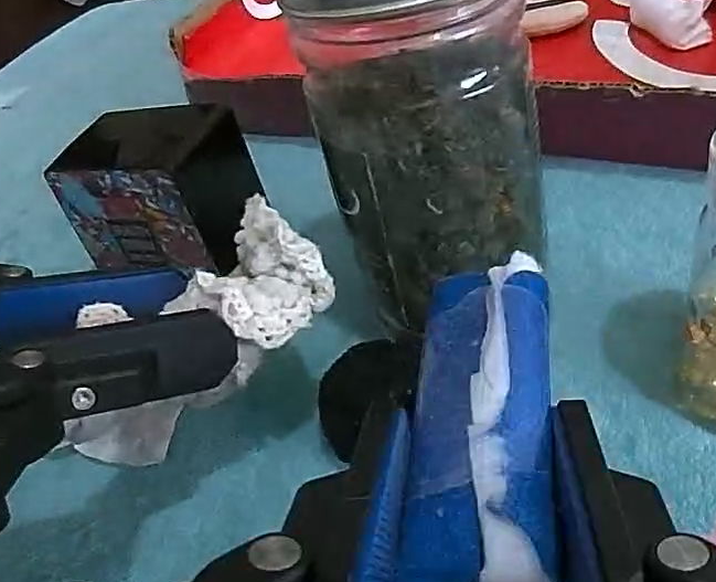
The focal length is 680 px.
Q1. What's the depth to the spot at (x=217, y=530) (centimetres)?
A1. 18.5

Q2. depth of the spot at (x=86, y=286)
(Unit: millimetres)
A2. 167

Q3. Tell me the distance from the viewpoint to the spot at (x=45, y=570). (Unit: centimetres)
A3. 18.7

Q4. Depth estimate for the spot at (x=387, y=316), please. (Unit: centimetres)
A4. 20.4

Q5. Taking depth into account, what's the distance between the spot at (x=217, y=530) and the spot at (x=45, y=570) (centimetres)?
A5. 6.3

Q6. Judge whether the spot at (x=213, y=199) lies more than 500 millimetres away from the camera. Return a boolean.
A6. false

